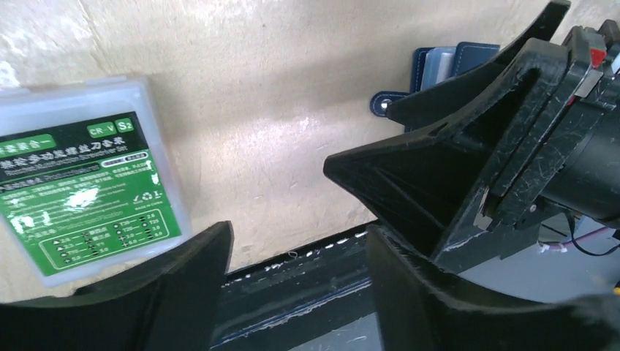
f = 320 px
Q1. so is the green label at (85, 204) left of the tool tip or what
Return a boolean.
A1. true

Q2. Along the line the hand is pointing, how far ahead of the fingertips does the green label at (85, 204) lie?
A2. 2.0 centimeters

